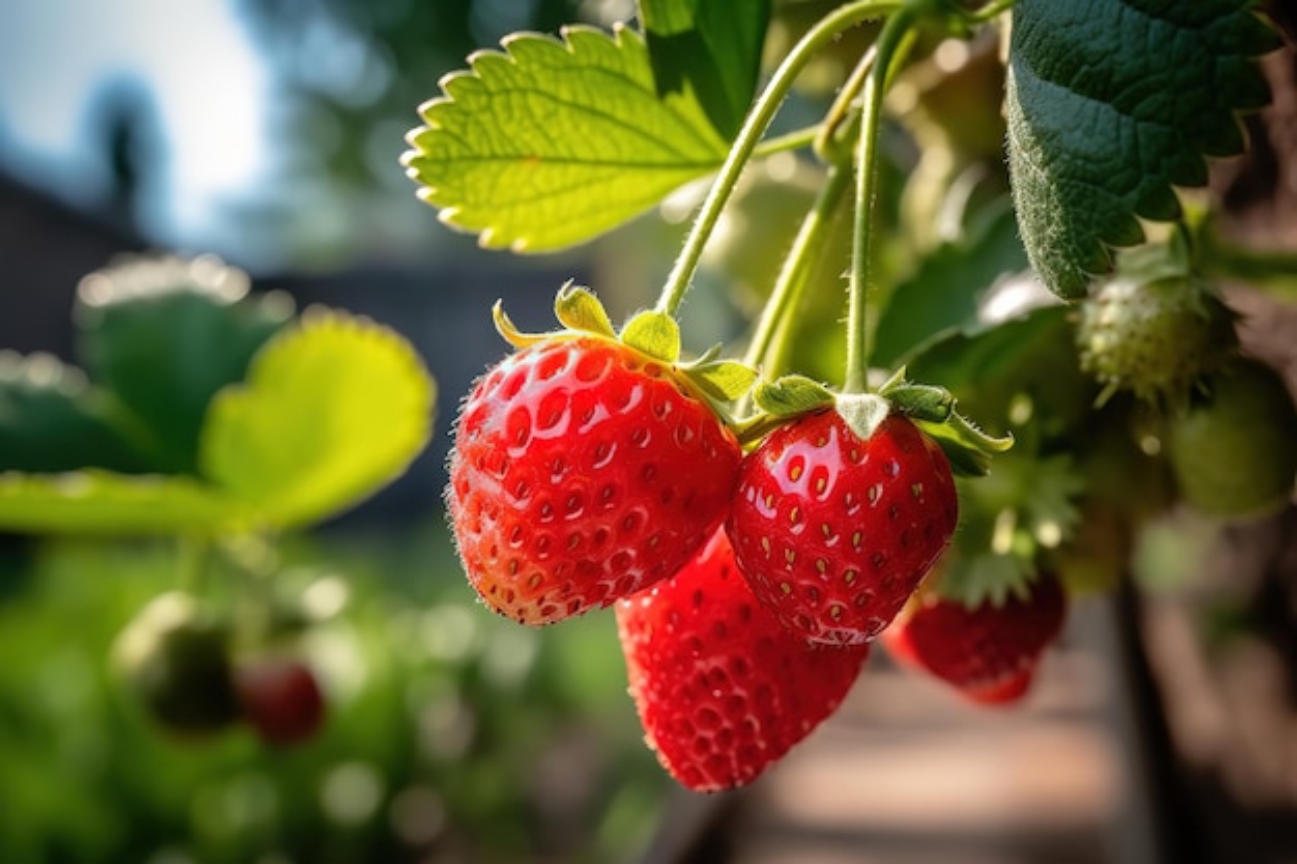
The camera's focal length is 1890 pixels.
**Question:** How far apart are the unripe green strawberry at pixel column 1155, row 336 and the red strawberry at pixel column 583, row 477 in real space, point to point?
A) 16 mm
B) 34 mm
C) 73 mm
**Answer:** C

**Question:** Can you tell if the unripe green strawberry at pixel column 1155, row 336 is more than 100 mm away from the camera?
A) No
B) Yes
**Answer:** B

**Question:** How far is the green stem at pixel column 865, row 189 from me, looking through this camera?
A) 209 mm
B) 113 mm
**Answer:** A

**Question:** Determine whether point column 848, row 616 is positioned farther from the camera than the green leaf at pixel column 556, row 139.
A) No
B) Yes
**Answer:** A

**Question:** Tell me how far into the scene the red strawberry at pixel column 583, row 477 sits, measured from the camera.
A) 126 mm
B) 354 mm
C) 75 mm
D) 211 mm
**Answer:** D

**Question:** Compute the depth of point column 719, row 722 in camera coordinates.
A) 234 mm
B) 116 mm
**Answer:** A

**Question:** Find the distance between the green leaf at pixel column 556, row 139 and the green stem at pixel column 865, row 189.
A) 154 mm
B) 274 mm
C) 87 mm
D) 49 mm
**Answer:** D

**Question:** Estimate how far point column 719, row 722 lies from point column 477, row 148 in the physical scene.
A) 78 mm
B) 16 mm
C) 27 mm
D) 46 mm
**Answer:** A

